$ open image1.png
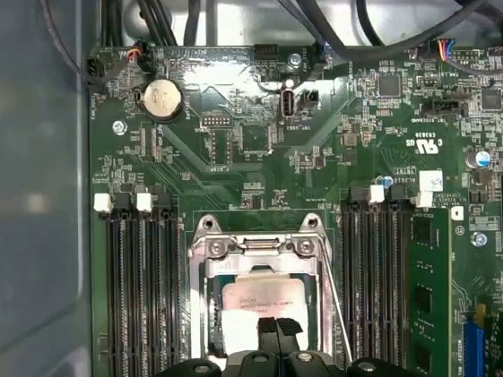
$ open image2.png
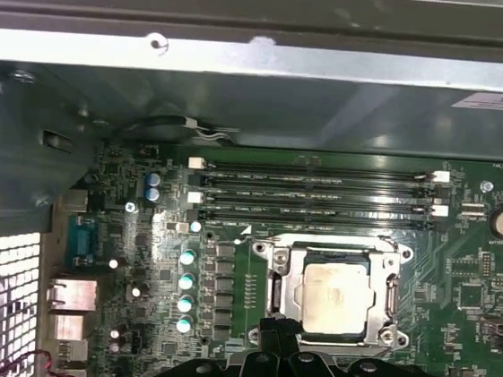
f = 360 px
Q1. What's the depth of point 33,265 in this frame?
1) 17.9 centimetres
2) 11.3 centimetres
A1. 1) 17.9 centimetres

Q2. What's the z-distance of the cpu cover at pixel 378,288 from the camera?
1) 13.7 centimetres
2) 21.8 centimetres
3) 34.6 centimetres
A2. 2) 21.8 centimetres

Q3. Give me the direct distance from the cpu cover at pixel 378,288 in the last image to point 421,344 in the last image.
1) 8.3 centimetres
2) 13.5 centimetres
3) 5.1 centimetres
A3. 3) 5.1 centimetres

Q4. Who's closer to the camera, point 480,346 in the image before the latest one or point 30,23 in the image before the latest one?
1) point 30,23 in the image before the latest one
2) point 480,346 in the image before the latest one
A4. 1) point 30,23 in the image before the latest one

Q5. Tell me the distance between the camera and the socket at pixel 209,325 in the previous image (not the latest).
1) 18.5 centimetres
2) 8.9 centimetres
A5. 1) 18.5 centimetres

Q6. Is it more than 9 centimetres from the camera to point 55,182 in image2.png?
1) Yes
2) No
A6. 1) Yes

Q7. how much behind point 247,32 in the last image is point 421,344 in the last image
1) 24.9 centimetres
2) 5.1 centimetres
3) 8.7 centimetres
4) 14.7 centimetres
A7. 4) 14.7 centimetres

